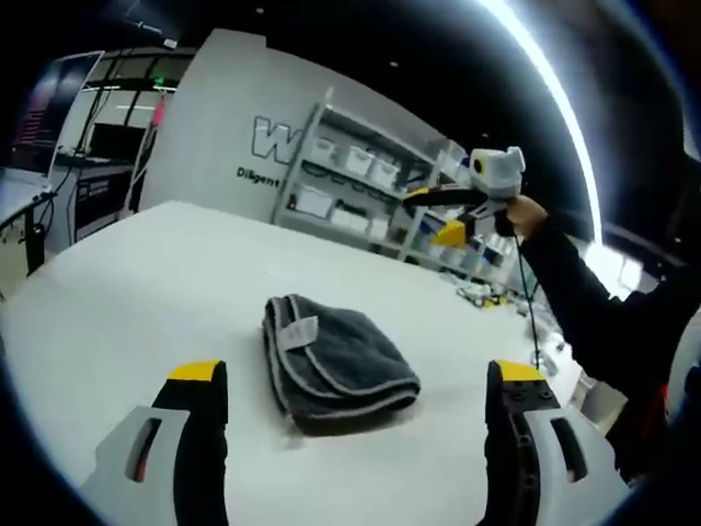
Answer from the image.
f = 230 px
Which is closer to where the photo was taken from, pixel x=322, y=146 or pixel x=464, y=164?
Pixel x=322, y=146.

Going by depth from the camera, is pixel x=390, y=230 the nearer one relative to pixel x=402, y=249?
No.

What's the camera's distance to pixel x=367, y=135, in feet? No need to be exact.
8 ft.

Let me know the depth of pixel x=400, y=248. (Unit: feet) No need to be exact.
9 ft.

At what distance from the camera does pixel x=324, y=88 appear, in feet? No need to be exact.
7 ft.

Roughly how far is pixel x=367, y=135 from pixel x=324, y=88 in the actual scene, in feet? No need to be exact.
3 ft.

